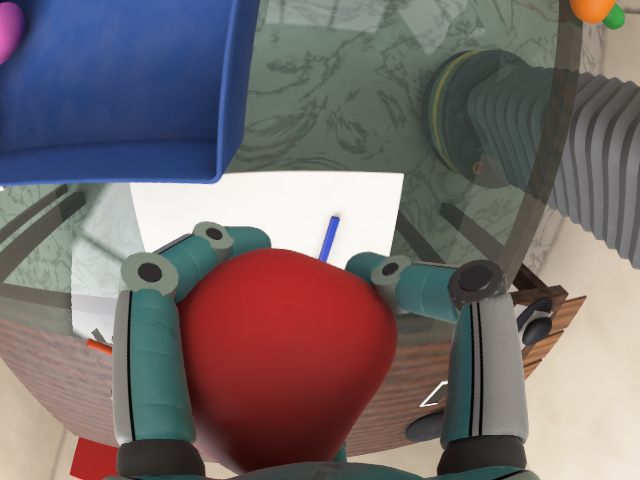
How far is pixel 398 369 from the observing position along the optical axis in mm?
637

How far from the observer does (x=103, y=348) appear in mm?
409

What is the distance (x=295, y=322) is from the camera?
0.07m

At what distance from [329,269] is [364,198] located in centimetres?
26.0

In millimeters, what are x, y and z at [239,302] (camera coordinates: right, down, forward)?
(-22, 17, 75)

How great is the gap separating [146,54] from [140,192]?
0.16m

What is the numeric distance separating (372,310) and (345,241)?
28.6 cm

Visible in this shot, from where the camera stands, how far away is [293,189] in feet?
1.07

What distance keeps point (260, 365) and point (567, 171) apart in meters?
0.77

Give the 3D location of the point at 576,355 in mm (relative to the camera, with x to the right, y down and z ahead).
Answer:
(1701, 766, 1226)

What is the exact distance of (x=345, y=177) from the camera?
32.8 centimetres

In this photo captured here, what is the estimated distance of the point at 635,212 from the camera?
317mm

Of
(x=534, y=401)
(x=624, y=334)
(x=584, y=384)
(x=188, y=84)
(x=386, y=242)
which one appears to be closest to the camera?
(x=188, y=84)

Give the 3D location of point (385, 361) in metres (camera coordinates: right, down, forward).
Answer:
(0.020, 0.038, 0.081)

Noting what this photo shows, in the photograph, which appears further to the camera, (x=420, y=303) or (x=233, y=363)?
(x=420, y=303)

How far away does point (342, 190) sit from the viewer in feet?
1.10

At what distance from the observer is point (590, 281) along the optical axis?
121.0 cm

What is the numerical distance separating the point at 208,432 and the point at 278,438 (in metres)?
0.02

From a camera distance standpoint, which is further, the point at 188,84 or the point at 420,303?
the point at 188,84

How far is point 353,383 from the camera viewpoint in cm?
7.2

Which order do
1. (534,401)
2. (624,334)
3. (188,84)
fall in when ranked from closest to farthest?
(188,84), (624,334), (534,401)

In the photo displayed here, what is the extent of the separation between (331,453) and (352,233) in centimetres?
31.0

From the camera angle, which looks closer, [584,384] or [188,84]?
[188,84]
